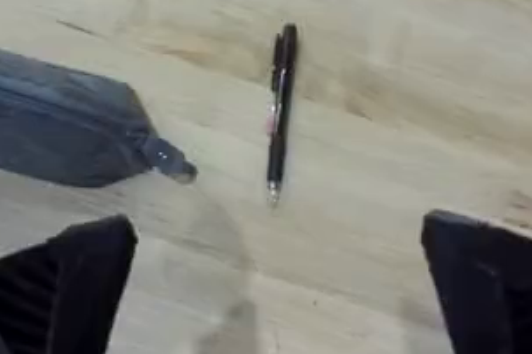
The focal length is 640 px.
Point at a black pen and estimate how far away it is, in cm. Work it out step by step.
Pixel: (288, 39)
Endpoints: (275, 204), (287, 25)
Size in pixels = √((287 - 275)² + (204 - 25)²) = 179 px
Real size ≈ 13.9 cm
Depth = focal length × real size / size in pixels = 640 × 13.9 / 179 = 49.7 cm
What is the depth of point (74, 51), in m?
0.489
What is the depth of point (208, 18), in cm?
50.3
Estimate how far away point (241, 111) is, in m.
0.484
